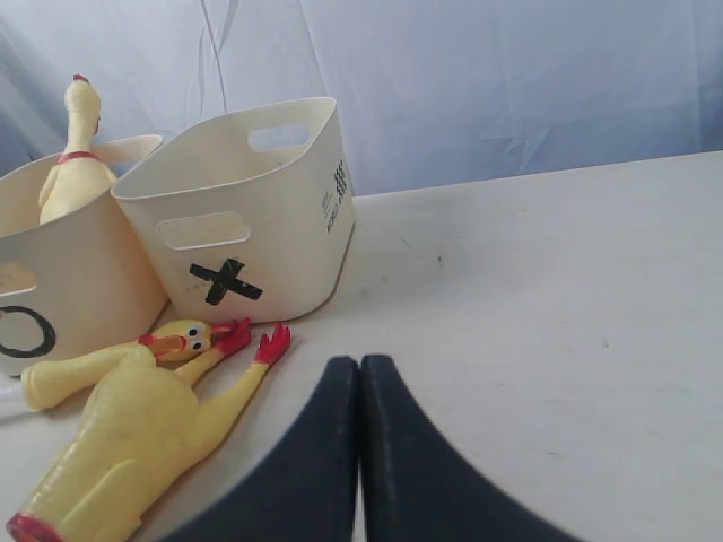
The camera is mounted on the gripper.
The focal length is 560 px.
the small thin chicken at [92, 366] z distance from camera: 45.1 cm
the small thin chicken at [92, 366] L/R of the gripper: left
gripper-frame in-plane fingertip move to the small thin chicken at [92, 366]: left: 21.2 cm, down: 17.6 cm
